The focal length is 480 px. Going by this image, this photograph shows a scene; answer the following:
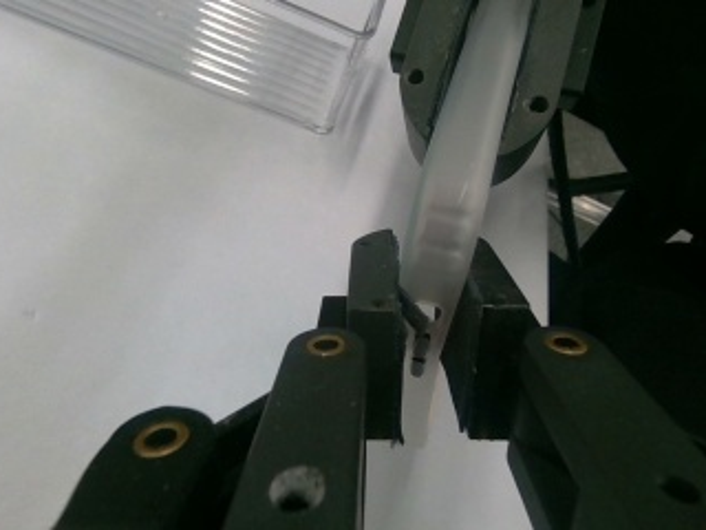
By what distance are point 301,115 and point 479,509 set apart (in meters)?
0.24

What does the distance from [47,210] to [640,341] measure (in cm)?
32.9

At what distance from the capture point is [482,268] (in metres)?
0.09

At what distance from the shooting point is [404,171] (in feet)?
1.00

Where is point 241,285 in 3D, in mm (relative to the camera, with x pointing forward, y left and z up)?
(232, 54, -10)

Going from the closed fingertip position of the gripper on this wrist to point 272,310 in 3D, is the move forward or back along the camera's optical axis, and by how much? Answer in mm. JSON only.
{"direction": "forward", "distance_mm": 119}

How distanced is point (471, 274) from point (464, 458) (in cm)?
16.7

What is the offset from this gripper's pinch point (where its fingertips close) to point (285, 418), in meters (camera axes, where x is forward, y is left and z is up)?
(-0.053, 0.022, -0.013)

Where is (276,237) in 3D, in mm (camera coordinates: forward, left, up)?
(252, 40, 14)

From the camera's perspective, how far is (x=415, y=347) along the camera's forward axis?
0.308 feet

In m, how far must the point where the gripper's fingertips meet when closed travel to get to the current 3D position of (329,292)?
0.14

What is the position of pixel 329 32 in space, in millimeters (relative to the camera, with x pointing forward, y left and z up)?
(347, 17, 170)

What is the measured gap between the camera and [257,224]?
25.2 cm

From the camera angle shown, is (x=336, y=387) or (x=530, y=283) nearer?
(x=336, y=387)

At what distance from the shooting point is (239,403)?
20.6 cm

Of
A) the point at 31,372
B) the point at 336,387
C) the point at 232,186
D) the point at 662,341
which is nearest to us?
the point at 336,387

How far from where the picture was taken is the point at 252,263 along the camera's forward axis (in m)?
0.24

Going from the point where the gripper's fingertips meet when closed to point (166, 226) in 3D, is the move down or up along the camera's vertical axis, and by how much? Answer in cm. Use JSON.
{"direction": "up", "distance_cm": 2.5}

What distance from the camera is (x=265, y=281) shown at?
23.7 cm

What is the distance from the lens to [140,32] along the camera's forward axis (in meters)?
0.29

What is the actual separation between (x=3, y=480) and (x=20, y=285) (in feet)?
0.25

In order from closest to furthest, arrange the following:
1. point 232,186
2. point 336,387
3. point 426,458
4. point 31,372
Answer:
point 336,387, point 31,372, point 426,458, point 232,186

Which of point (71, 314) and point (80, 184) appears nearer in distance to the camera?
point (71, 314)

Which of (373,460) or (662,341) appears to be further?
(662,341)

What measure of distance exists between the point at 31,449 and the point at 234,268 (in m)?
0.11

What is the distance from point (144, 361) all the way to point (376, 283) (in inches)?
5.93

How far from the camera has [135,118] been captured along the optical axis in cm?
25.9
